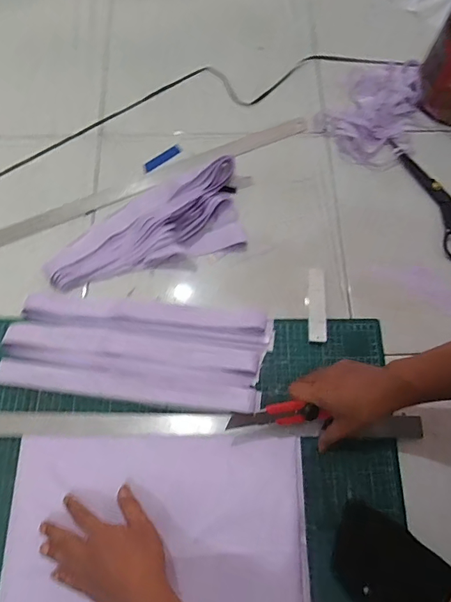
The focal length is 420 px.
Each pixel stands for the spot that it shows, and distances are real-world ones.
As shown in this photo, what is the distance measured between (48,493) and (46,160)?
0.490 meters

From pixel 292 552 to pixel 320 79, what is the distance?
2.519 feet

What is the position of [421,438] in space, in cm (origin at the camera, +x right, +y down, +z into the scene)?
(26.9, 18.8, 57.9)

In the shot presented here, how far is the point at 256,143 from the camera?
73.9 cm

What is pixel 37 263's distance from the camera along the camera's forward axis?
2.122ft

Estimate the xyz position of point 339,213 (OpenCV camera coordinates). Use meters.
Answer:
(0.189, -0.145, 0.701)

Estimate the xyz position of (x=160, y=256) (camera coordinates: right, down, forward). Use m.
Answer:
(-0.101, -0.069, 0.653)

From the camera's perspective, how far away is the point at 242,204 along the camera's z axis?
68.1 cm

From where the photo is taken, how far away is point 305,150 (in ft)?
2.409

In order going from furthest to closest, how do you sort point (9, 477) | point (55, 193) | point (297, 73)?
point (297, 73), point (55, 193), point (9, 477)

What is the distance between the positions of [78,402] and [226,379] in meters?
0.208

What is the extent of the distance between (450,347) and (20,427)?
538 millimetres

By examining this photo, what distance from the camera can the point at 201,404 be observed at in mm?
579

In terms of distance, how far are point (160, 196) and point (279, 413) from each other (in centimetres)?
39.1

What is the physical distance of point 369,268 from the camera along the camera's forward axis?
67.6 centimetres

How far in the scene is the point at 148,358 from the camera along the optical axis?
0.601m

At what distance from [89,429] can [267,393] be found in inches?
9.78

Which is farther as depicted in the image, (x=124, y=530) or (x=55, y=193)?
(x=55, y=193)

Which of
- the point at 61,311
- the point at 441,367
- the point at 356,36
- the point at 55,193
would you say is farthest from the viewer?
the point at 356,36

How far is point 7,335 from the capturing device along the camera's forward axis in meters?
0.603

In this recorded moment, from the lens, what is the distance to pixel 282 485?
555 mm

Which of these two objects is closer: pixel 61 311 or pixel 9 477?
pixel 9 477

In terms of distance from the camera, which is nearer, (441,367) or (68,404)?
(441,367)
